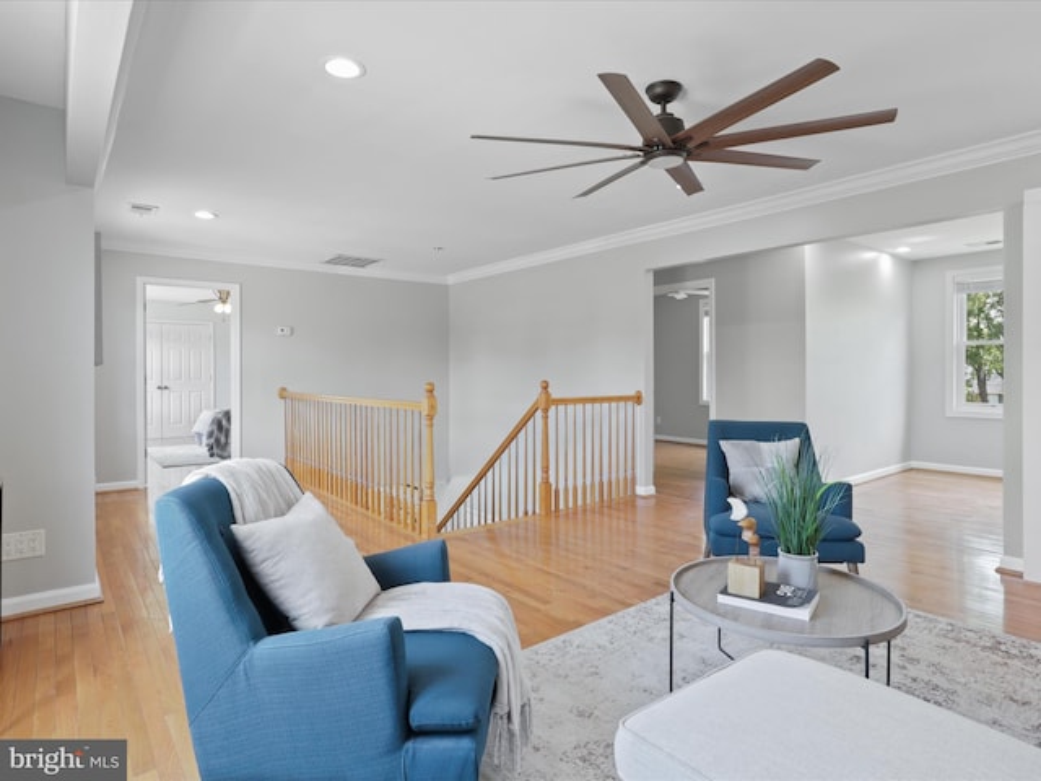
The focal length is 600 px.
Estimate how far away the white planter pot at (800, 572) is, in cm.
205.3
